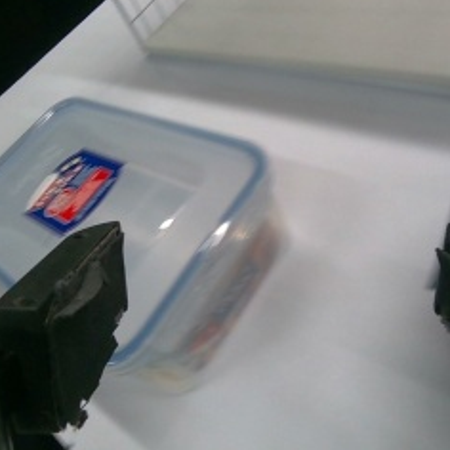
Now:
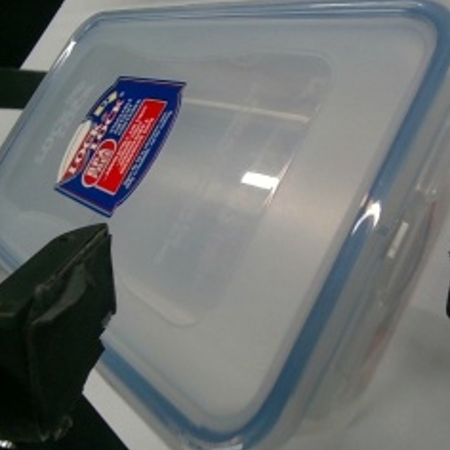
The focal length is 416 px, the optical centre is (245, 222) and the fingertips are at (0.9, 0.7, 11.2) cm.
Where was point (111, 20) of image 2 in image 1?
[82, 105]
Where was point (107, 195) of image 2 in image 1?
[62, 224]
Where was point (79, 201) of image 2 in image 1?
[40, 225]
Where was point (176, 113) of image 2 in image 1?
[117, 179]
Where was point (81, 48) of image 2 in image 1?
[57, 118]
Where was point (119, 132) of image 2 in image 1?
[77, 184]
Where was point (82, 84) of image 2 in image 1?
[54, 146]
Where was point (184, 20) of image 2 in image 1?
[132, 120]
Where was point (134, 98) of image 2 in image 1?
[91, 164]
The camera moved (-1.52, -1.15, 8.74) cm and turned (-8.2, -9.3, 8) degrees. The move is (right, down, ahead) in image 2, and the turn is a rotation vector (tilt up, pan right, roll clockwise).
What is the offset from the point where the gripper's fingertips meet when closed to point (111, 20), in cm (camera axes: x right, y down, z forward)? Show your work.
Same point in image 1: (82, 105)
Lens distortion: small
Corrected for the turn = (82, 105) rotated by (8.2, 9.3, -8) degrees = (132, 65)
Parallax in y = 65 - 20 = 45 px
Pixels from centre = 65 - 222 = -157 px
Depth = (focal length * move down - pixels from centre * move ahead) / parallax = (416 * (-1.15) - (-157) * 8.74) / 45 = (-478.4 - (-1372.18)) / 45 = 893.78 / 45 = 19.9 cm
Right of the camera = (x - centre x) * depth / focal length = (111 - 245) * 19.9 / 416 = -6.4 cm
Down from the camera = (y - centre y) * depth / focal length = (20 - 222) * 19.9 / 416 = -9.7 cm
From the fingertips = (right, down, depth) - fingertips = (-6.4, -9.7, 19.9) - (0.9, 0.7, 11.2) = (-7.3, -10.4, 8.7) cm
Between the fingers? no
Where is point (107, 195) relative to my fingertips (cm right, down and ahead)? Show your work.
Same point in image 1: (62, 224)
Lens distortion: small, but the point shifts too little to triangulate reliably
Depth: about 14.7 cm
Right of the camera = (x - centre x) * depth / focal length = (107 - 245) * 14.7 / 416 = -4.9 cm
Down from the camera = (y - centre y) * depth / focal length = (195 - 222) * 14.7 / 416 = -1.0 cm
From the fingertips = (right, down, depth) - fingertips = (-4.9, -1.0, 14.7) - (0.9, 0.7, 11.2) = (-5.8, -1.7, 3.5) cm
Between the fingers? no
